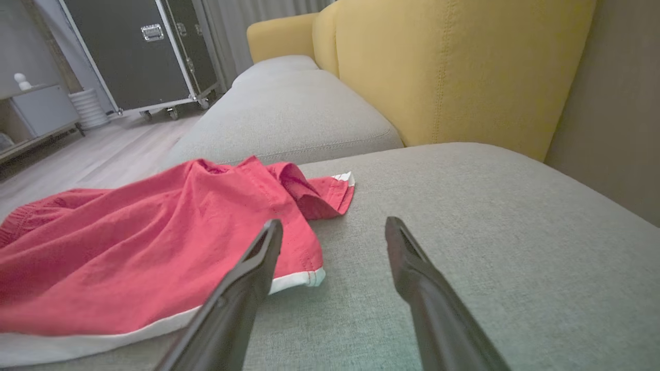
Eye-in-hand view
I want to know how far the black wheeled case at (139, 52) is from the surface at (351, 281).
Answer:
~264.6 centimetres
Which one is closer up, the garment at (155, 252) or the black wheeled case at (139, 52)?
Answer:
The garment
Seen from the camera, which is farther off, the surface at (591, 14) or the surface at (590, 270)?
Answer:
The surface at (591, 14)
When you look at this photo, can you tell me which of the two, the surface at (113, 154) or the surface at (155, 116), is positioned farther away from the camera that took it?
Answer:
The surface at (155, 116)
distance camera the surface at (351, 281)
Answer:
~18.9 centimetres
